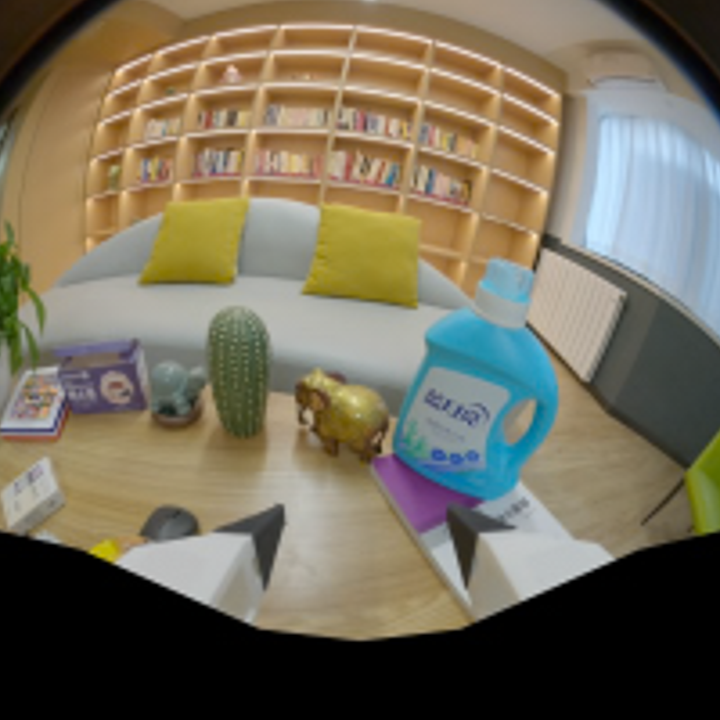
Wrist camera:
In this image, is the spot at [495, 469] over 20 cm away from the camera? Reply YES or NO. YES
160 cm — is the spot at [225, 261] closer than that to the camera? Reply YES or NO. YES
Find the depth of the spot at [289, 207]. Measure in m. Roughly 1.169 m.
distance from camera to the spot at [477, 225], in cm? Estimated at 205.1 cm.
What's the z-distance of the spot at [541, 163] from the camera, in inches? Maybe 73.9 in.
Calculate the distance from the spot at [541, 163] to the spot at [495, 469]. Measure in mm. That's roughly 2696 mm.
